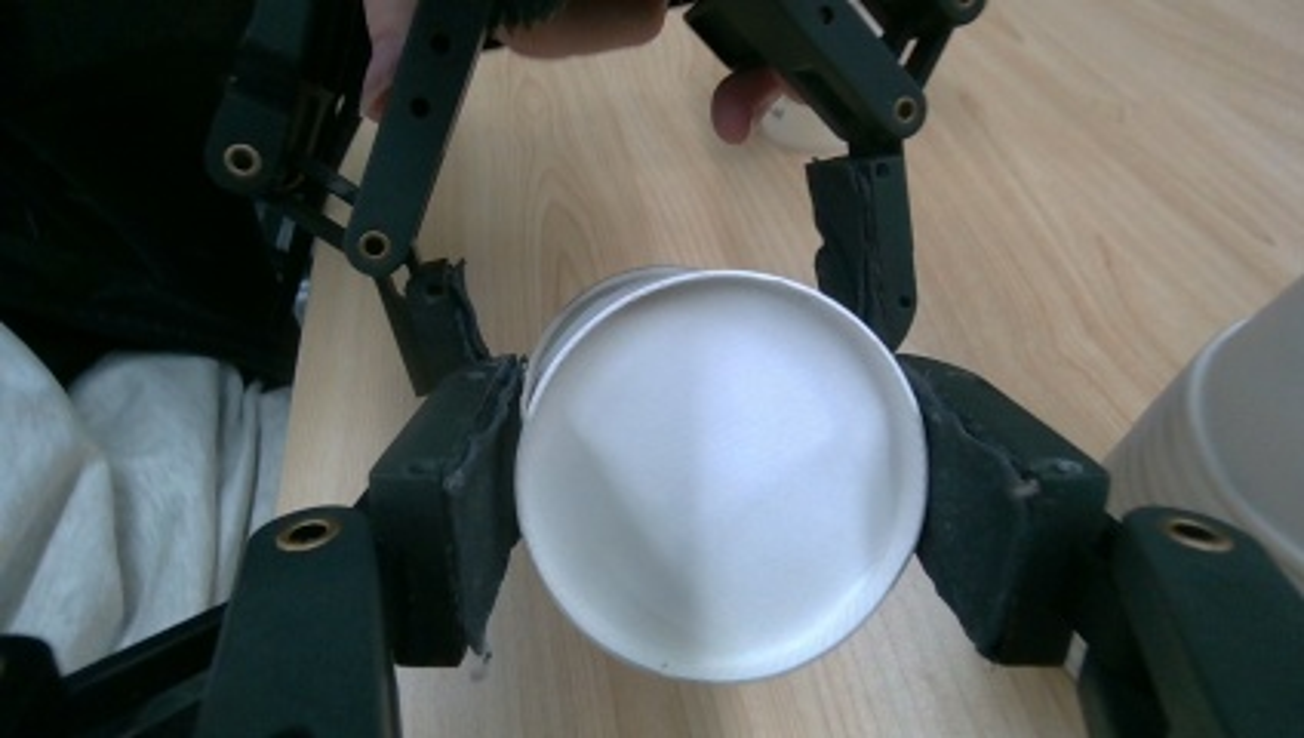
> distance camera the paper cup @ (721,462)
In m, please. Number only.
0.086
> will need to grip the paper cup @ (721,462), how wide is it
In m, please. Number only.
0.052
